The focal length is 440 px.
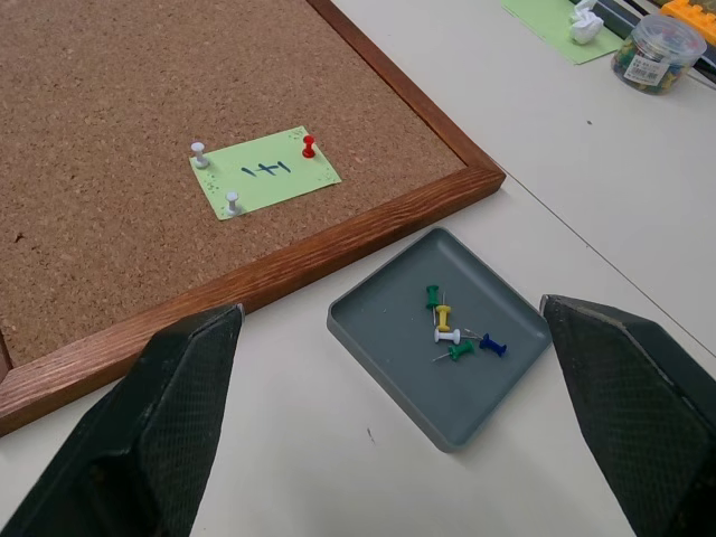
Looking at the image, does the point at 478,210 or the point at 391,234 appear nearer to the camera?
the point at 391,234

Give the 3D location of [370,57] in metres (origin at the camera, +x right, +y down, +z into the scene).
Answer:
(0.013, -0.156, 0.322)

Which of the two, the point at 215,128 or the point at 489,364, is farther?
the point at 215,128

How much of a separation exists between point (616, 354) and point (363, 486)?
0.14 metres

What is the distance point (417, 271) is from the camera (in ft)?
0.80

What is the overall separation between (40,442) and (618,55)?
50.2 cm

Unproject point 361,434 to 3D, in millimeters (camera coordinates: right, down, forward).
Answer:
(4, 74, 196)

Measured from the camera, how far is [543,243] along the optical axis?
276 millimetres

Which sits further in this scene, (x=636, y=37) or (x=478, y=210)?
(x=636, y=37)

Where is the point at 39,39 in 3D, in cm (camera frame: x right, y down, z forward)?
(-19.9, -14.6, 27.7)

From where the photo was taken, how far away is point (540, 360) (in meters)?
0.23

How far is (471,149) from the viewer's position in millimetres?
290

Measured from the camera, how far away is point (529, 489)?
19.5 cm

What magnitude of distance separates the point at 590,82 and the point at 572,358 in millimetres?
385

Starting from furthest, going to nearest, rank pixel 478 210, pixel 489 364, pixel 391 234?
pixel 478 210 → pixel 391 234 → pixel 489 364

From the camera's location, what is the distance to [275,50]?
31.0 centimetres

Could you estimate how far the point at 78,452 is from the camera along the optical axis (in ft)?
0.18

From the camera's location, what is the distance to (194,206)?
0.761 ft

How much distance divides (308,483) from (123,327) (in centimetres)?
10.4

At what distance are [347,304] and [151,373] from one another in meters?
0.16

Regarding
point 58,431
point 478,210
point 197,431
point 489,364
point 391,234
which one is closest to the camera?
point 197,431

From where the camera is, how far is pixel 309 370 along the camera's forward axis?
20.7 centimetres

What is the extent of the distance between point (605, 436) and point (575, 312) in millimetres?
24
